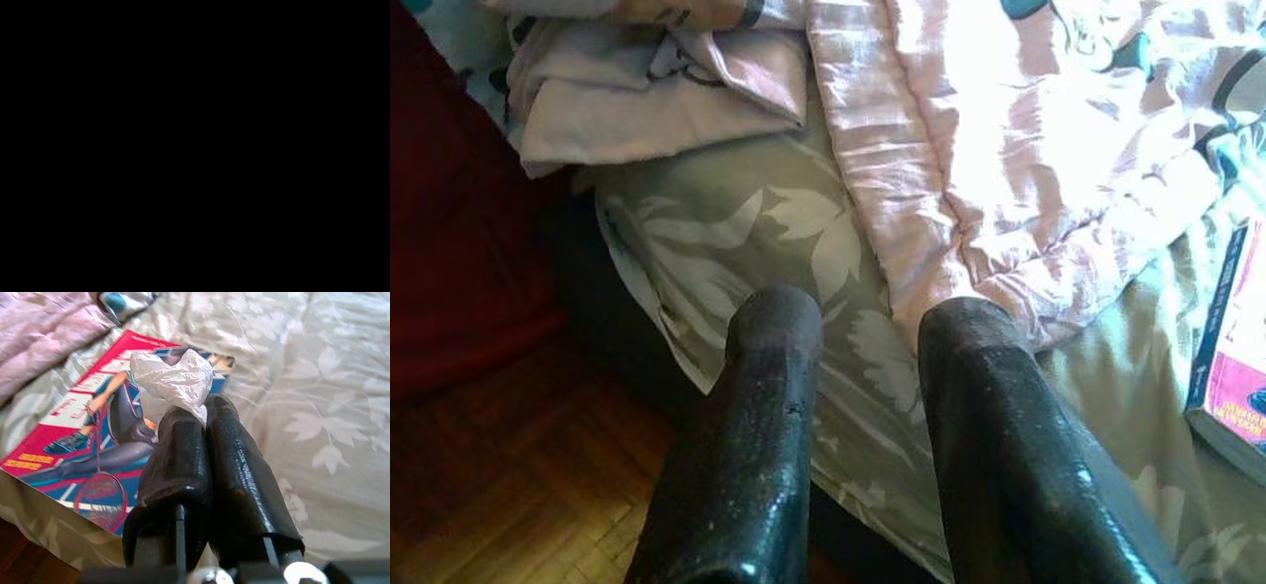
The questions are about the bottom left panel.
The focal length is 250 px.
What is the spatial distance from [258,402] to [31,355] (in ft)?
0.844

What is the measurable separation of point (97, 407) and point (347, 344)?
1.026 feet

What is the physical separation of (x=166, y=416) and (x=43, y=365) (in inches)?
10.17

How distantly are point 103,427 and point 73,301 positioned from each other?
197mm

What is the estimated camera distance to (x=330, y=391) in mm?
265

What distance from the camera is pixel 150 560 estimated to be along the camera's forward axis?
0.062 m

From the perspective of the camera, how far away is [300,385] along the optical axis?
10.63 inches

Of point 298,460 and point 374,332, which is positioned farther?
point 374,332

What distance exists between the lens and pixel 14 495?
221 millimetres

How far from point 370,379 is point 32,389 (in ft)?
1.230

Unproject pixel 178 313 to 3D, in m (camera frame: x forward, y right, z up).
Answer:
(0.340, -0.020, 0.171)

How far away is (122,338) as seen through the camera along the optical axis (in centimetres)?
30.0

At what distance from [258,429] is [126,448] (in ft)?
0.414

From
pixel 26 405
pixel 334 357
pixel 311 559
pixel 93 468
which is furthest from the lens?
pixel 334 357

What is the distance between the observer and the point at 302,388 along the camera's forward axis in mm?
268

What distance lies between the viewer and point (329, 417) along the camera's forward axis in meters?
0.246

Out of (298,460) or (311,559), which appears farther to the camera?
(298,460)

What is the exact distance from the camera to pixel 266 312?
1.124ft

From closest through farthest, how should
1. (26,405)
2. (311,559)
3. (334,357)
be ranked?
(311,559) → (26,405) → (334,357)

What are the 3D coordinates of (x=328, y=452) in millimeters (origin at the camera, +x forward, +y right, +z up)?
(224, 127, -16)

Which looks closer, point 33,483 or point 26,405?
point 33,483

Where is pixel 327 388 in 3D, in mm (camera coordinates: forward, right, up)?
(267, 150, 51)

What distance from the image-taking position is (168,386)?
0.279ft
